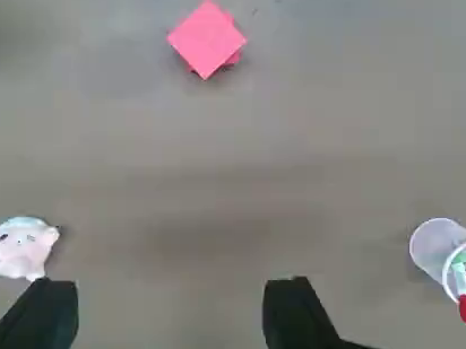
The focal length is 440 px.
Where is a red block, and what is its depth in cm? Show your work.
Location: (206, 37)
Edges: (187, 63), (232, 20)
Size in pixels = sqrt((232 - 187)^2 + (63 - 20)^2) = 62 px
Real size ≈ 6.4 cm
Distance = focal length * real size / size in pixels = 440 * 6.4 / 62 = 45.4 cm
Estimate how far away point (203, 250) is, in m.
0.620
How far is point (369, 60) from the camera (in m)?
0.582
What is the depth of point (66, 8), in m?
0.566
